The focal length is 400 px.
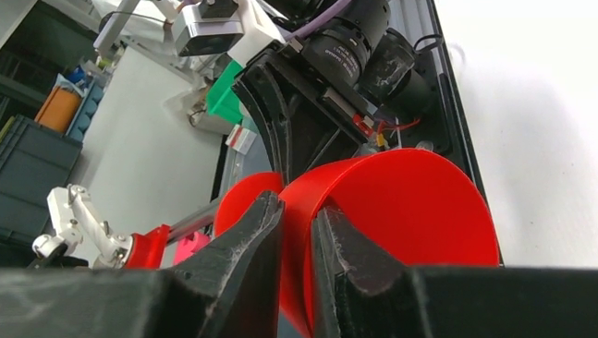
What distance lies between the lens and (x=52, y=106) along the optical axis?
2274 mm

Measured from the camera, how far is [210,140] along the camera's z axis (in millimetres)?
2882

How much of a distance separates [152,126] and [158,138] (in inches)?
3.85

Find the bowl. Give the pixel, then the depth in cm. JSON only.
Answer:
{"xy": [406, 206], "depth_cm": 14.2}

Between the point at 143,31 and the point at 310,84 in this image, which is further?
the point at 143,31

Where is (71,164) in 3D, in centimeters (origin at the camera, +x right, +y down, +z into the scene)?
(-118.1, -2.3, 207.7)

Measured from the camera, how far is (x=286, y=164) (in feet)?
0.937

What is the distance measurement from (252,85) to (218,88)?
0.765 meters

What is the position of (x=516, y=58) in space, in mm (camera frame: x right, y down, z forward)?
(272, -138, 485)

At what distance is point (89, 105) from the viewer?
7.990 ft

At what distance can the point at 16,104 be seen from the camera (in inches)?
100.41

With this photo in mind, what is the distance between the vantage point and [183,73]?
2.886 meters

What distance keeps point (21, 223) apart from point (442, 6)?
6.559 feet

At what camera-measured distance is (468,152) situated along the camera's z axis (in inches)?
18.85

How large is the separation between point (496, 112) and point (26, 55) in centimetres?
323.2

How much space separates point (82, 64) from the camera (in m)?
2.636

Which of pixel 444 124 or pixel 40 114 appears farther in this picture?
pixel 40 114

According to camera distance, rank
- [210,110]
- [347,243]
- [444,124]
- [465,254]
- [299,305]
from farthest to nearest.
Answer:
[210,110], [444,124], [465,254], [299,305], [347,243]
